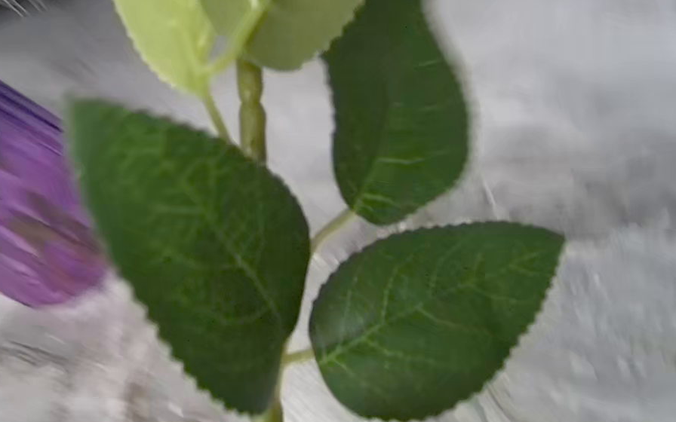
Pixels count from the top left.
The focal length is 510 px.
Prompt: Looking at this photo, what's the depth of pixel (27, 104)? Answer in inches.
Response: 10.3 in

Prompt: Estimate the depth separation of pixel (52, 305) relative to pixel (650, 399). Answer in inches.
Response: 2.6 in

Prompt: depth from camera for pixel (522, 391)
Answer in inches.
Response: 9.6 in

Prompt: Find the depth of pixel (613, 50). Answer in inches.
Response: 12.5 in

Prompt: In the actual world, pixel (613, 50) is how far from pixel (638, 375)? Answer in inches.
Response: 6.9 in

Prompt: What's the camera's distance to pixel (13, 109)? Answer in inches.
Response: 9.8 in

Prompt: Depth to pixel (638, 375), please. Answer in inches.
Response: 9.4 in

